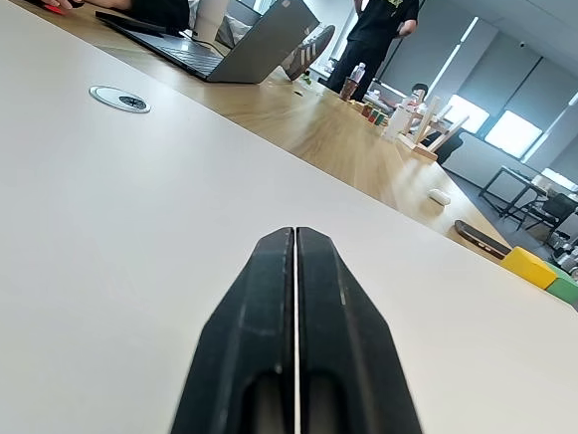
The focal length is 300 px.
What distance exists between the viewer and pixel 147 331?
0.467 ft

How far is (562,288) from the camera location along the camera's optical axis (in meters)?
0.469

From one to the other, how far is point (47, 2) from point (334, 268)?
73.4 centimetres

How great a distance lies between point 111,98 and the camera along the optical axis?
32.2 centimetres

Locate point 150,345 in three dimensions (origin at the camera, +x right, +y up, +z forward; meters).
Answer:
(-0.064, -0.060, 0.138)

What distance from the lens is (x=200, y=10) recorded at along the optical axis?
0.927 metres

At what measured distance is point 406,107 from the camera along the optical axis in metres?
1.226

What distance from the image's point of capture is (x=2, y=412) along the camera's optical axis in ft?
0.318

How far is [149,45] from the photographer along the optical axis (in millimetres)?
603

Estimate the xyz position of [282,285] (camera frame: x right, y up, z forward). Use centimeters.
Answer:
(-0.2, -1.5, 6.7)

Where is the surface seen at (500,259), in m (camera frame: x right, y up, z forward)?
(0.398, -0.080, 0.567)

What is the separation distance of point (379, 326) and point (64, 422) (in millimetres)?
117

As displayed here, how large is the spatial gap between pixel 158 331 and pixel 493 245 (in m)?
0.641

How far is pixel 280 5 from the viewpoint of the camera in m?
0.550

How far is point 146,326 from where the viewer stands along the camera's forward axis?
0.144 meters
